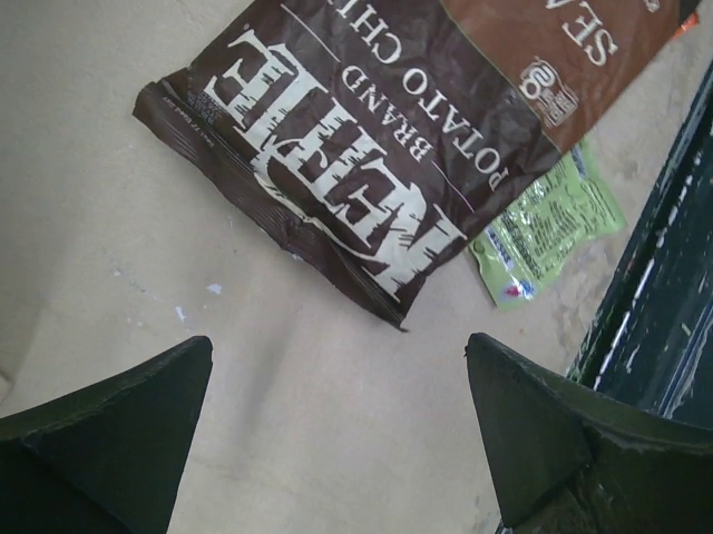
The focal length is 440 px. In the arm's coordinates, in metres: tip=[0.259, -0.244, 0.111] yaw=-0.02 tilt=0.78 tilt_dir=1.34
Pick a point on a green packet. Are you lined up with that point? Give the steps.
Green packet: pixel (568, 208)
Spot straight below the gripper: (309, 301)
Gap right in the image ≈ 0.157 m
Gap up in the image ≈ 0.054 m
Image right, in the arm's axes = (cos(yaw), sin(yaw)) = (cos(-0.02), sin(-0.02)) = (1.000, -0.020)
Image up, in the arm's axes = (-sin(yaw), cos(yaw)) = (0.020, 1.000)
Move = gap right × image right + gap up × image up = 0.157 × (1.000, -0.020) + 0.054 × (0.020, 1.000) = (0.158, 0.051) m
Target = tip + move = (0.259, -0.244) + (0.158, 0.051) = (0.417, -0.193) m
Length of the move = √(0.158² + 0.051²) = 0.166 m
Lined up (within 0.02 m)? 0.166 ≥ 0.02, so no
